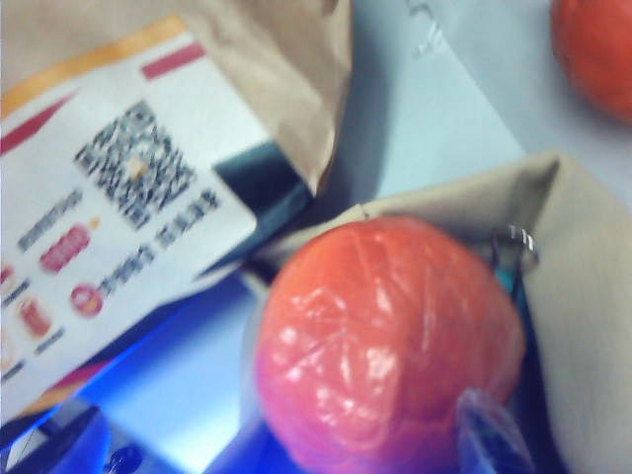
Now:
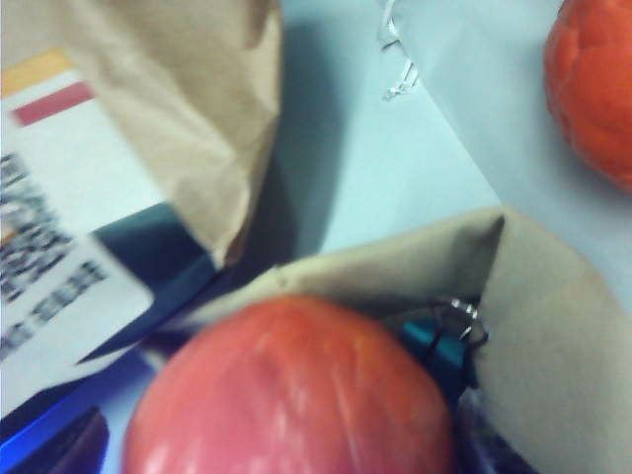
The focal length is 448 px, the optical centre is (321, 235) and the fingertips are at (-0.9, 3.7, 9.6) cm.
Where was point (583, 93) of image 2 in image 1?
[578, 38]
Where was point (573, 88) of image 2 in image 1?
[573, 33]
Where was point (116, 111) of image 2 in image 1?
[225, 66]
